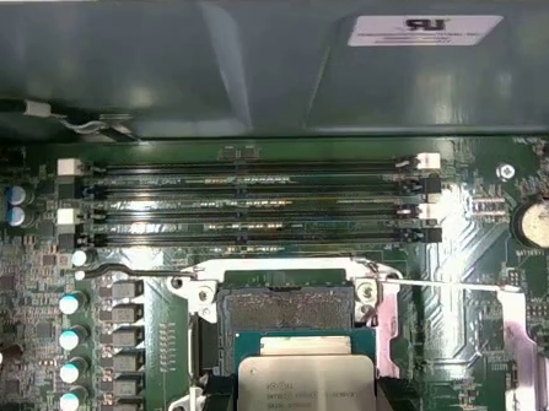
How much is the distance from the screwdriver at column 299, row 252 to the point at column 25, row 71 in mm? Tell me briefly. I don't see the screwdriver anywhere in the frame.
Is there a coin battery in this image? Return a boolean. true
